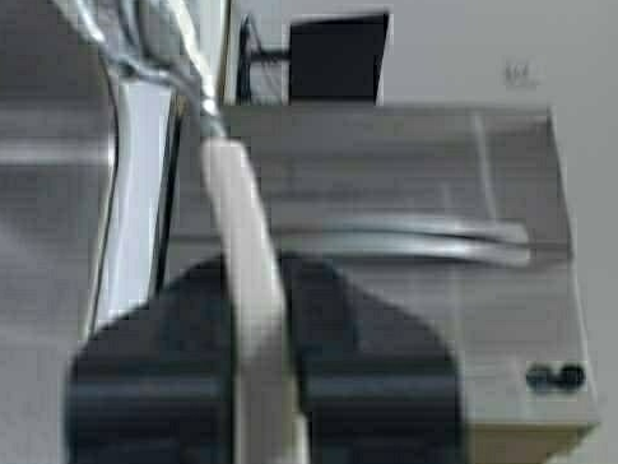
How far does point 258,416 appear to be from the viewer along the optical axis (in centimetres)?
10.2

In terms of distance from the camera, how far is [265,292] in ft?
0.355

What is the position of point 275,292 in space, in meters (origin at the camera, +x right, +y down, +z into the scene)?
(-0.004, 0.008, 0.109)

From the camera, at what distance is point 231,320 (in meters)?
0.105

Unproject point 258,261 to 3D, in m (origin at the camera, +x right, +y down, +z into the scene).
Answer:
(-0.007, 0.004, 0.114)

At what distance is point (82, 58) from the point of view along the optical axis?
61.0 centimetres

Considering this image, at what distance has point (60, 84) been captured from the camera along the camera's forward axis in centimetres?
62.5

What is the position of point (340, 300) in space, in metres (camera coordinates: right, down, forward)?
(0.004, 0.009, 0.107)

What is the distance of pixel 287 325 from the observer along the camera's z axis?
0.106 meters

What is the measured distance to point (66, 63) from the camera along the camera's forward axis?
2.015 feet

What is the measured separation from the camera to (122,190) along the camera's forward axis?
63.2 cm

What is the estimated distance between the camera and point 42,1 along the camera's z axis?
0.572 m
